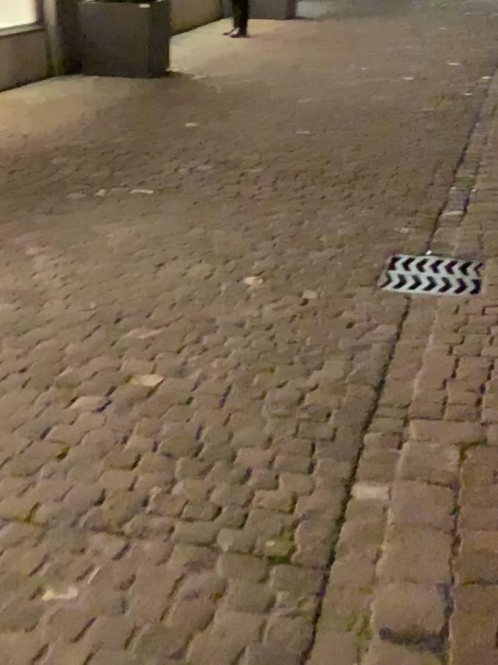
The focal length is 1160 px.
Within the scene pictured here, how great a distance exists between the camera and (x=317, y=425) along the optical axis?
10.5 ft

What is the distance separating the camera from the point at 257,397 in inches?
132

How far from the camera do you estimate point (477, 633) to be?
2.27 m

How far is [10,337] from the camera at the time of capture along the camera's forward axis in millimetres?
3755

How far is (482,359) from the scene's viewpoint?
12.0 feet

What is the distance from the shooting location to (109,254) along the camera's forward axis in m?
4.65

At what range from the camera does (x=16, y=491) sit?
276 centimetres

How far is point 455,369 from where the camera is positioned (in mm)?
3585

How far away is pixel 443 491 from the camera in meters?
2.85
